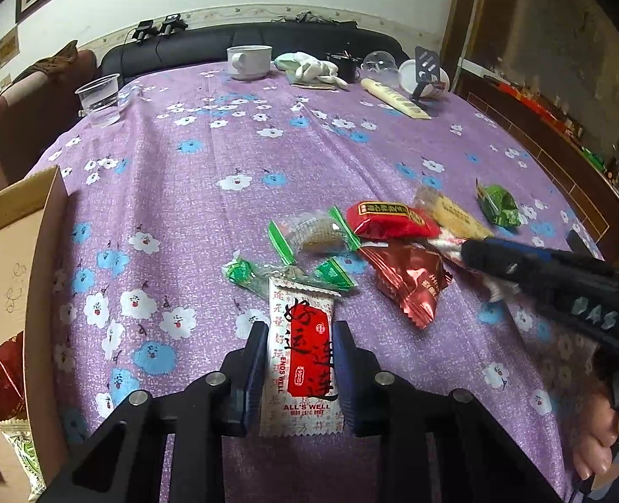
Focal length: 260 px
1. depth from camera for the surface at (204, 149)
About 232 millimetres.
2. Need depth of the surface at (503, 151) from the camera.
339 millimetres.
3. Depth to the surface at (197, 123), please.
266 millimetres.
